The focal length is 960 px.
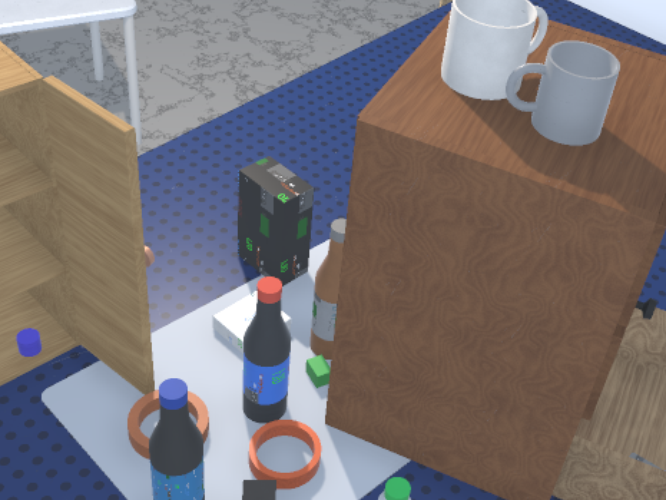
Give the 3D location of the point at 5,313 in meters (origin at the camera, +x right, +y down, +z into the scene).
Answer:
(-0.466, 0.090, 1.417)

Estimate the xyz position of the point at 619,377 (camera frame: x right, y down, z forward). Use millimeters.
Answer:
(424, 189, 1386)

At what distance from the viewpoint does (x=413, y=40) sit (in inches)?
83.57

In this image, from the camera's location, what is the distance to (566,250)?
0.958 metres

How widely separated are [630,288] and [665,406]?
45.1 cm

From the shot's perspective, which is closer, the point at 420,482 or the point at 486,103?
the point at 486,103

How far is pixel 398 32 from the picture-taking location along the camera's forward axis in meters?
2.146

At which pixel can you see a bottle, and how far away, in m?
(267, 357), 1.217 m

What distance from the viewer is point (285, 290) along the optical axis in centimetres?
150.0

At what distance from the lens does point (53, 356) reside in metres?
1.366

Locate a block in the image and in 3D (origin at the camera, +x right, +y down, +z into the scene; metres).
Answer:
[318, 371], at (-0.019, 0.170, 1.347)

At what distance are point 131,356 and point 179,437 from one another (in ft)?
0.819

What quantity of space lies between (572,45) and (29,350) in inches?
32.89

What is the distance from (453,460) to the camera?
123.7cm

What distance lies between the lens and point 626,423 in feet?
4.336

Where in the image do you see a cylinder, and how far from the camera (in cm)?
[29, 343], 134.4 cm

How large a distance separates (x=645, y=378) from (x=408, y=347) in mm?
449

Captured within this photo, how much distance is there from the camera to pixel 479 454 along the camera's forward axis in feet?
3.963
